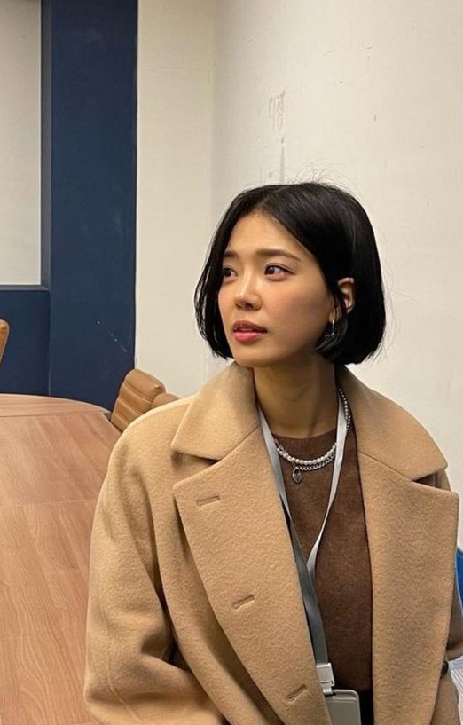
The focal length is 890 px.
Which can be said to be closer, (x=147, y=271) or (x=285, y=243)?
(x=285, y=243)

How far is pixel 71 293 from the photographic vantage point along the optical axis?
4.99 m

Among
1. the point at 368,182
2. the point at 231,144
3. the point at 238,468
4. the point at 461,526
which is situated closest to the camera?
the point at 238,468

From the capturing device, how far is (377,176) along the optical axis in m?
2.74

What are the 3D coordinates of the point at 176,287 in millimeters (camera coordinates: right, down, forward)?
(-321, -432, 5153)

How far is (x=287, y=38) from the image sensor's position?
3.61 metres

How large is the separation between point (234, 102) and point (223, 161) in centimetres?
37

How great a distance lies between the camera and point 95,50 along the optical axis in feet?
15.9

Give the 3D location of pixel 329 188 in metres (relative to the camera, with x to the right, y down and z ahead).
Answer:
(0.11, -0.20, 1.00)

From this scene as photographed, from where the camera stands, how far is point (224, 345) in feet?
3.50

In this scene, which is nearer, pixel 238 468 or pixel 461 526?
pixel 238 468

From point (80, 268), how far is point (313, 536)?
4148 millimetres

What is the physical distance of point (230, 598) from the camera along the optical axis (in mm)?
914

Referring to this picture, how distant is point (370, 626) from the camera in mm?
998

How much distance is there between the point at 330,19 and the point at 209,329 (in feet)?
7.88

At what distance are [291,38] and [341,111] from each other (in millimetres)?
704

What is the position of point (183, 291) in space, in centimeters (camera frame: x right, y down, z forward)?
(-28, -41, 517)

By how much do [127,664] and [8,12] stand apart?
508cm

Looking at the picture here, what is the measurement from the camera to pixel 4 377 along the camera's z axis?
514 centimetres

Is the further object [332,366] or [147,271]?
[147,271]

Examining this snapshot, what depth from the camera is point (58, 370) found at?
5.03 metres

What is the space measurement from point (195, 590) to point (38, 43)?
4.98 meters

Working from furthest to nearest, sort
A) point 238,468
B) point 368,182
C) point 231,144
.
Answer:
point 231,144 > point 368,182 > point 238,468
